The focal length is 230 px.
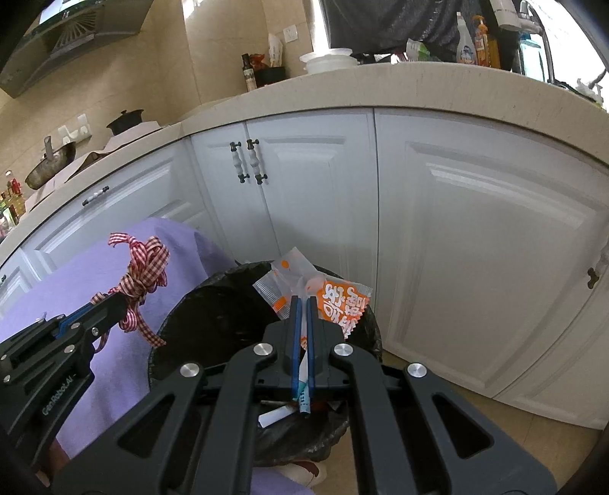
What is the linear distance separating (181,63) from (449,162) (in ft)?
3.679

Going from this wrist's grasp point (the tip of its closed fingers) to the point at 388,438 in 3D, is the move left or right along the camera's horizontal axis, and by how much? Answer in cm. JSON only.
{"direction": "right", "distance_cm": 1.9}

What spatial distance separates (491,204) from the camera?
23.8cm

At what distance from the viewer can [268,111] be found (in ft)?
1.328

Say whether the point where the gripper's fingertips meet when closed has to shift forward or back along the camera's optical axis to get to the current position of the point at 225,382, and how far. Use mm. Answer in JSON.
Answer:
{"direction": "back", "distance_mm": 69}

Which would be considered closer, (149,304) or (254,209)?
(149,304)

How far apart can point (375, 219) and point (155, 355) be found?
40.0 cm

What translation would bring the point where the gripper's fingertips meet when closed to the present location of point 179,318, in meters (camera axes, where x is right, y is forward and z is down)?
(-0.173, 0.151, 0.064)

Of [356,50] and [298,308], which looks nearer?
[298,308]

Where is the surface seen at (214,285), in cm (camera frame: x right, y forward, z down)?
(-13.1, 32.1, 5.8)

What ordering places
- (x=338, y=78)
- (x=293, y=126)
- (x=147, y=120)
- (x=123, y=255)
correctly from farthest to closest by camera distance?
(x=147, y=120) > (x=293, y=126) > (x=123, y=255) > (x=338, y=78)

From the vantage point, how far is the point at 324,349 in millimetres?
83

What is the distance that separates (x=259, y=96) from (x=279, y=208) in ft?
0.944

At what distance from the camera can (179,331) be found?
10.82 inches

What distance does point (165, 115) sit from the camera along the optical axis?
40.78 inches

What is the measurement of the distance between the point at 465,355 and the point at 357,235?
0.369 m

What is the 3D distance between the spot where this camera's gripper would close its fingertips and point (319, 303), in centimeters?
1.0

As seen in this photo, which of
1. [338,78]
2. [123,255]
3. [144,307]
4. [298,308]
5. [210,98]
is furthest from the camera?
[210,98]

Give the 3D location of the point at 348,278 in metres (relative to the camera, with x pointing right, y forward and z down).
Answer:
(0.105, 0.553, 0.078)

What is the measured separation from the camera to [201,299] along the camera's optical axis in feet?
1.020

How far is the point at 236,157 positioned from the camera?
0.563 metres

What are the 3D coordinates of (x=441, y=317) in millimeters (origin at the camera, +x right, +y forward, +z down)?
(275, 398, 144)

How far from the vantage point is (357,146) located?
34.8 centimetres

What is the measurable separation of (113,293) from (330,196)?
0.405 metres

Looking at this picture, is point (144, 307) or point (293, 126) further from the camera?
point (293, 126)

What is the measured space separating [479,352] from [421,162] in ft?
1.327

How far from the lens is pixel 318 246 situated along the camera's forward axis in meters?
0.569
